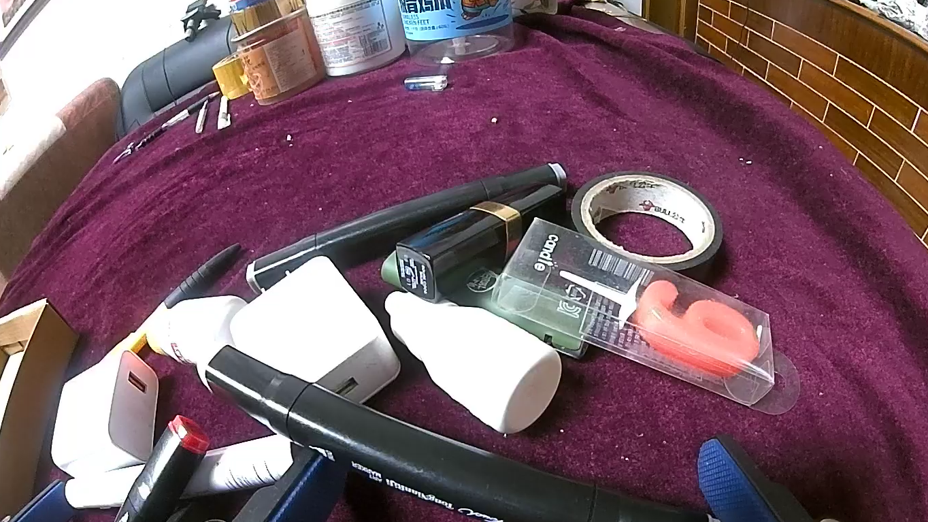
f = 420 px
If you cut the photo in half but wanted to keep the boxed red candle, which half would you keep, right or left?
=> Right
If the camera turned away from the boxed red candle by mistake, from which edge of the view would the boxed red candle leave, left or right?
=> Right
To touch the tape roll and then the white bottle located at column 487, row 363, should the gripper travel to the left or right?
=> Left
Pushing it toward the image centre, which direction does the tape roll go: left or right?
=> Left
